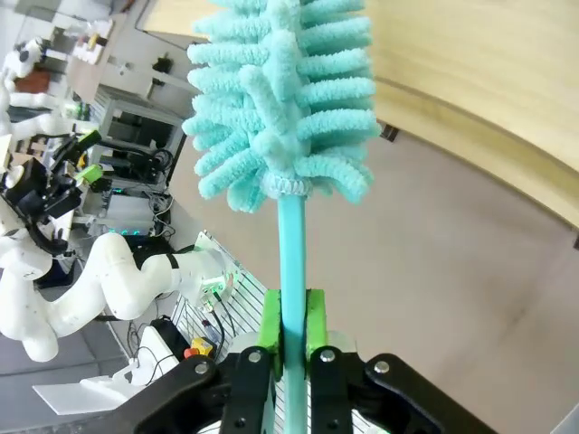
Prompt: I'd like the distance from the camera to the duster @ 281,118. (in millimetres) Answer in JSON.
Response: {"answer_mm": 97}

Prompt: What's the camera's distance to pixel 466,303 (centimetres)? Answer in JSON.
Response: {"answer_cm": 49.0}

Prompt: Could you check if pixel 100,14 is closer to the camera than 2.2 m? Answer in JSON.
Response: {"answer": false}

